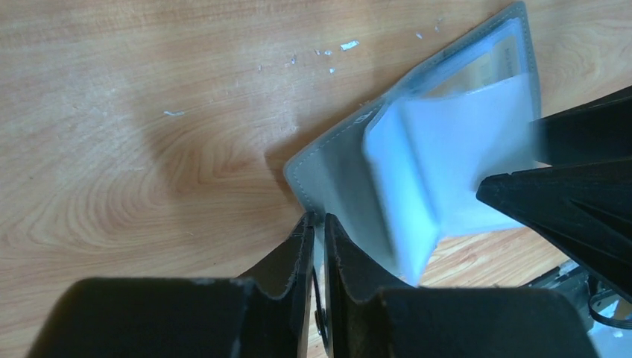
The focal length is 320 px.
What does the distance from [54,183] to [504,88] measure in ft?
0.680

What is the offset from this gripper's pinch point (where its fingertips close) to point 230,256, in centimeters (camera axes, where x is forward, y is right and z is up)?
(0.3, -4.2, -1.7)

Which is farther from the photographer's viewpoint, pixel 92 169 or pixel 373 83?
pixel 373 83

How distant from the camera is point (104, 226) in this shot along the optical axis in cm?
12.6

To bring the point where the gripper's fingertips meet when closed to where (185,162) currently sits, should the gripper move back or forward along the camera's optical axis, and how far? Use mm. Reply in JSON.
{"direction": "back", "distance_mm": 19}

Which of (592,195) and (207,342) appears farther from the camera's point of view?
(592,195)

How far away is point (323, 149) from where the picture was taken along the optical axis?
14.9 centimetres

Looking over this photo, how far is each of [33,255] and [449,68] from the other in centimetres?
19.6

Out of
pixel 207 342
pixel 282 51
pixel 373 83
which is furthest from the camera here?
pixel 373 83

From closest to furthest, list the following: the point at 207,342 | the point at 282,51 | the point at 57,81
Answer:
the point at 207,342
the point at 57,81
the point at 282,51

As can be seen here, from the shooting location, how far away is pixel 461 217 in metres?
0.182

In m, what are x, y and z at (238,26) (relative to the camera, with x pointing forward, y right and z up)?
(0.122, -0.032, 0.059)

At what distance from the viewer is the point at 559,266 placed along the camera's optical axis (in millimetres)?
287

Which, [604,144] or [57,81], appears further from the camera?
[604,144]

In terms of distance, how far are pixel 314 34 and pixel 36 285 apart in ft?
0.484

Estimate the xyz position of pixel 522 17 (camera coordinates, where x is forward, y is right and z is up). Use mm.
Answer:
(175, 110, 90)

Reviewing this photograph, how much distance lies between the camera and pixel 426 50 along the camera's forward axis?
0.519 ft

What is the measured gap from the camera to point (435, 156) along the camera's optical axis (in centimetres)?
16.5

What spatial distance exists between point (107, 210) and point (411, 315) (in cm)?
13.1

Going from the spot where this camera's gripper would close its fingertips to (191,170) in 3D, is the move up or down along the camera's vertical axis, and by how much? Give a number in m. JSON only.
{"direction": "up", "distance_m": 0.022}

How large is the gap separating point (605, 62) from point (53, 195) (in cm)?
32.1

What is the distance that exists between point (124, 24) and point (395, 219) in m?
0.136

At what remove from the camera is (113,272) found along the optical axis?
0.436ft

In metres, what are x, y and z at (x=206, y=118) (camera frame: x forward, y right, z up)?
(0.128, -0.046, 0.025)

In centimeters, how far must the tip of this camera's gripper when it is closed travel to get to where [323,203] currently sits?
0.9

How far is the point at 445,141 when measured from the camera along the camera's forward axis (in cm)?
16.4

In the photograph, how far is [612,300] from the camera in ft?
1.109
